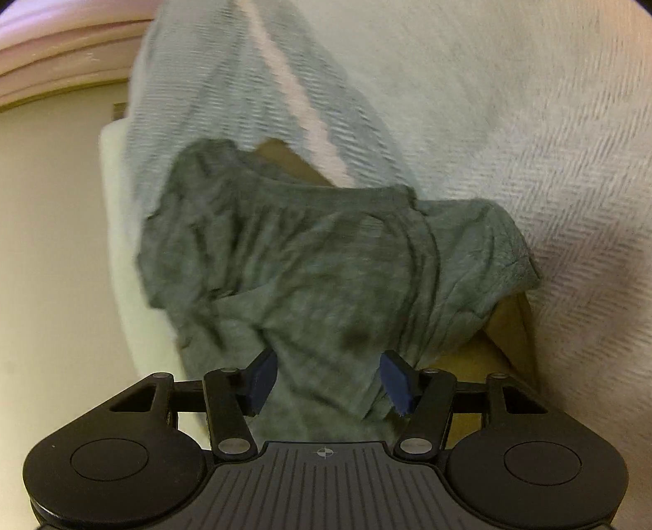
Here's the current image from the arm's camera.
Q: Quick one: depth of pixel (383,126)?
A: 27 cm, roughly.
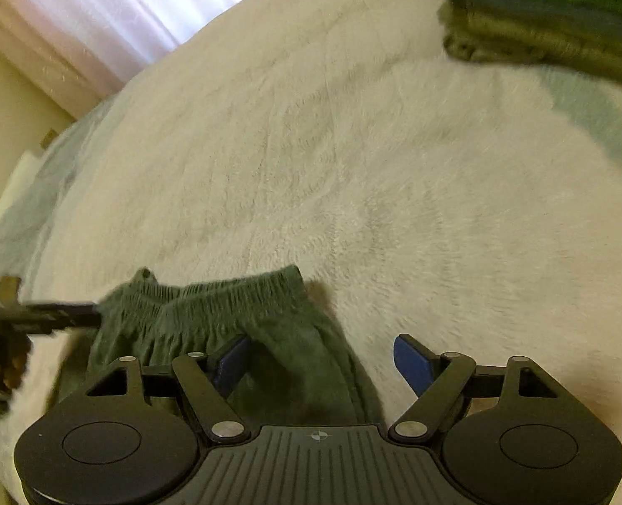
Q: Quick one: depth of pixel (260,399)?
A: 15 cm, roughly.
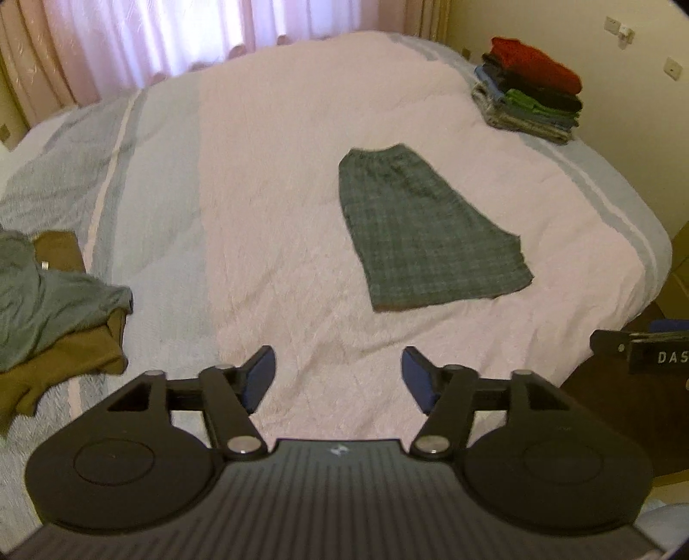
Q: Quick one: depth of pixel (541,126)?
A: 75 cm, roughly.
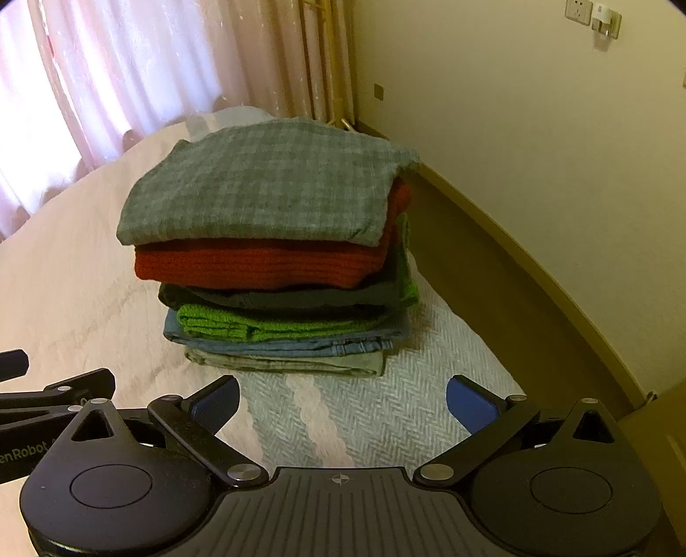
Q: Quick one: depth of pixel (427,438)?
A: 35 cm, roughly.
